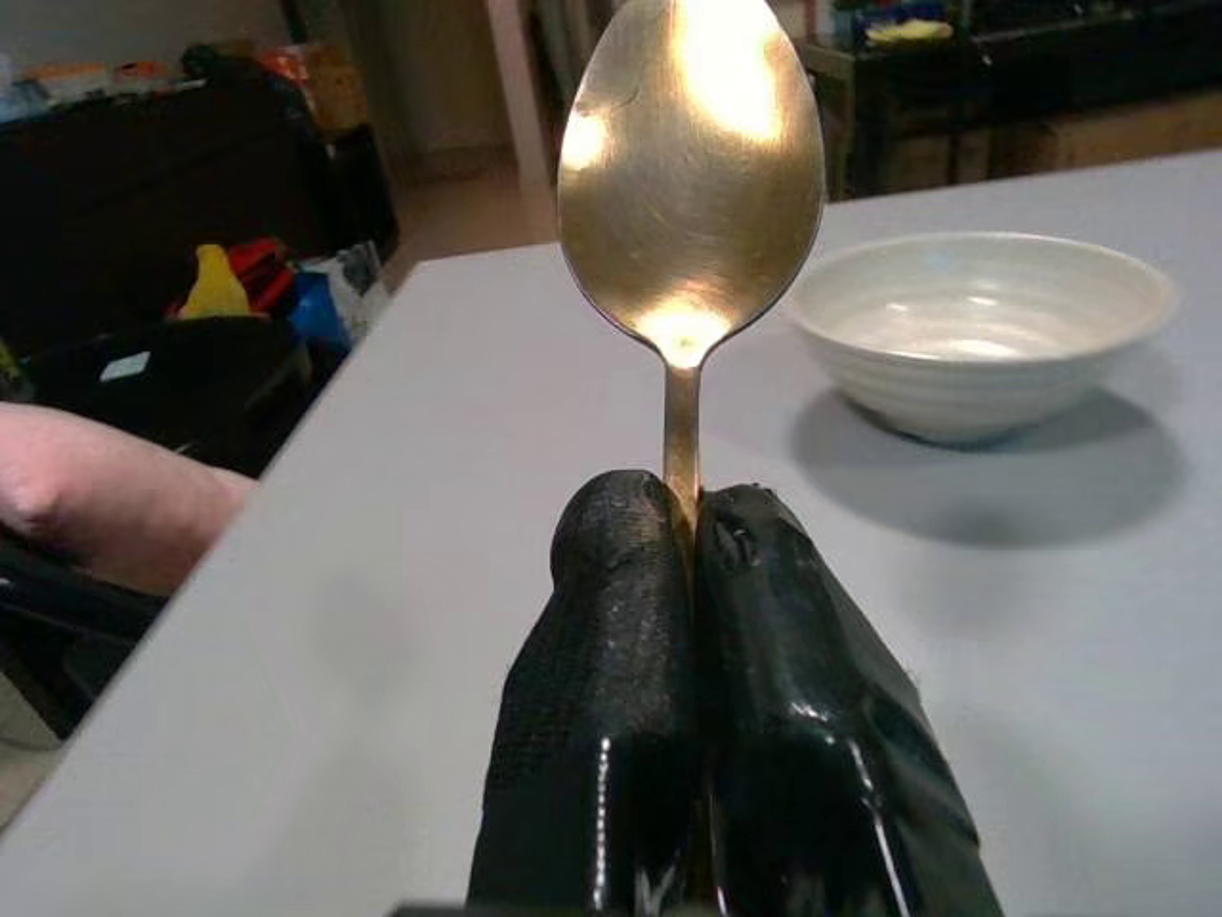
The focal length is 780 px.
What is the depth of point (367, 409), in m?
0.472
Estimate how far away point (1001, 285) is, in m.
0.371
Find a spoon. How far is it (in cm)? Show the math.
Position in the image: (690, 182)
Opposite edges: (571, 272), (795, 272)
Size in pixels = 795 - 571 = 224 px
Actual size ≈ 3.3 cm
Distance = focal length · actual size / size in pixels = 780 · 3.3 / 224 = 11.5 cm
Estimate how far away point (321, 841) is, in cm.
22.7
